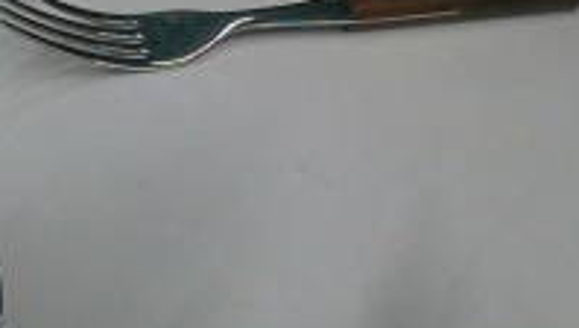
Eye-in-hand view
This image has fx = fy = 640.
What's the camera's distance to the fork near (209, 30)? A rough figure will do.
Close to 19 centimetres.
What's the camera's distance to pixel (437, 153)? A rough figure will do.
Close to 18 centimetres.
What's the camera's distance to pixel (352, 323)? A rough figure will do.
Close to 14 centimetres.
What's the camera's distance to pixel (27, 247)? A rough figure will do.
Close to 14 centimetres.
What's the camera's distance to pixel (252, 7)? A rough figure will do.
Close to 21 centimetres.
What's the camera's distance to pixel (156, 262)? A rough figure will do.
Close to 14 centimetres.
